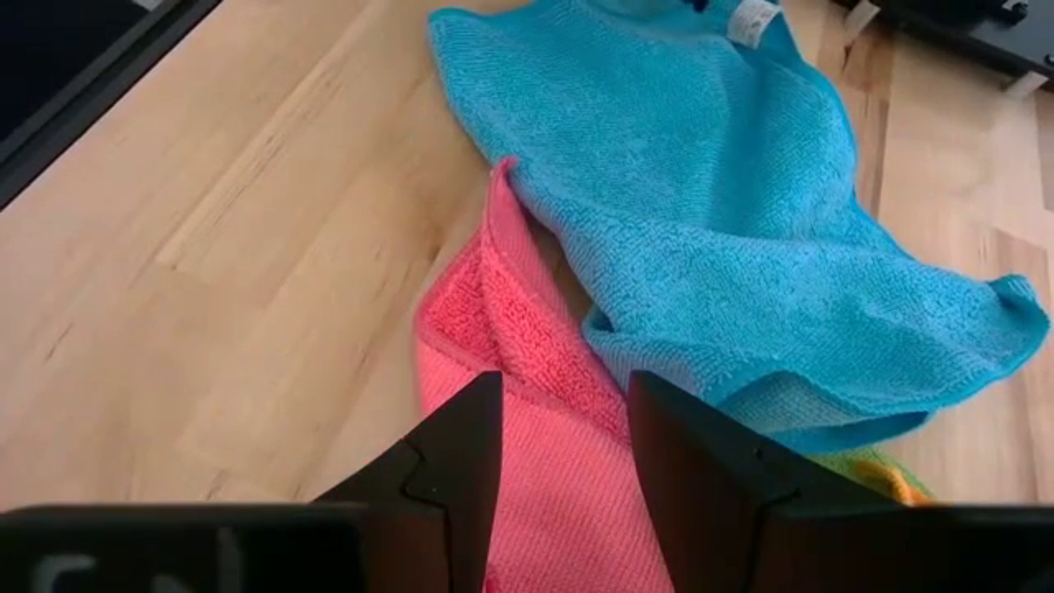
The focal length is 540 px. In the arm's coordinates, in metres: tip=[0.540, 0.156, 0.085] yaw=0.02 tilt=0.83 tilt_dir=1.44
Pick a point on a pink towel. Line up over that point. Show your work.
Pink towel: pixel (519, 445)
Spot straight below the gripper: (518, 456)
Gap right in the image: about 0.001 m
Gap up in the image: about 0.004 m
Image right, in the arm's axes = (cos(yaw), sin(yaw)) = (cos(0.02), sin(0.02)) = (1.000, 0.020)
Image up, in the arm's axes = (-sin(yaw), cos(yaw)) = (-0.020, 1.000)
Move = gap right * image right + gap up * image up = 0.001 * (1.000, 0.020) + 0.004 * (-0.020, 1.000) = (0.001, 0.004) m
Goal = tip + move = (0.540, 0.156) + (0.001, 0.004) = (0.541, 0.160) m
Distance to move = sqrt(0.001^2 + 0.004^2) = 0.004 m
Already lined up (within 0.02 m)? 0.004 < 0.02, so yes
